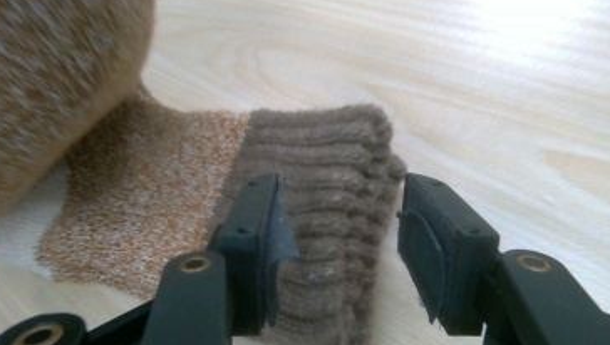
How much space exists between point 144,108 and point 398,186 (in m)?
0.14

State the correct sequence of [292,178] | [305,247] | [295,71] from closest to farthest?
[305,247]
[292,178]
[295,71]

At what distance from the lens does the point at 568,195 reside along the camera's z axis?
0.452 feet

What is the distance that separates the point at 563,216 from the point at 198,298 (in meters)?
0.14

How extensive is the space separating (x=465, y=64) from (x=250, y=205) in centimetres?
13.7

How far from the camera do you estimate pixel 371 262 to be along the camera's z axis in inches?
4.52

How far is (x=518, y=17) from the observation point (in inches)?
6.80

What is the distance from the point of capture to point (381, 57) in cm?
18.4

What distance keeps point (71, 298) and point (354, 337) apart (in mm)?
145

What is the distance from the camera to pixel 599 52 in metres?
0.16

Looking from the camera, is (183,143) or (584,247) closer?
(584,247)

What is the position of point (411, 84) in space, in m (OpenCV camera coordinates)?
(0.051, -0.042, 0.174)

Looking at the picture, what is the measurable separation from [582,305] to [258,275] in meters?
0.06

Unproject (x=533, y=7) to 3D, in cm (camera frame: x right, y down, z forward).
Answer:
(10.9, -7.9, 17.3)

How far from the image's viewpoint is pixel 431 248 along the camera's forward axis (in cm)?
7.9

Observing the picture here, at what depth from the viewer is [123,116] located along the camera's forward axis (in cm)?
19.2

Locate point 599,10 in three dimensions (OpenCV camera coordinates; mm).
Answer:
(133, -73, 163)

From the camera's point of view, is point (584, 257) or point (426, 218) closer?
point (426, 218)

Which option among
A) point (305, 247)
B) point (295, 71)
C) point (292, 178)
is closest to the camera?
point (305, 247)

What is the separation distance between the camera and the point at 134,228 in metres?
0.17

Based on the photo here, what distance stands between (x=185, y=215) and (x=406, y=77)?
12.2 cm

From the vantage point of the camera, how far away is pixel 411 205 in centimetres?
9.4

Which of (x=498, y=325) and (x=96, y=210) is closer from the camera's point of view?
(x=498, y=325)
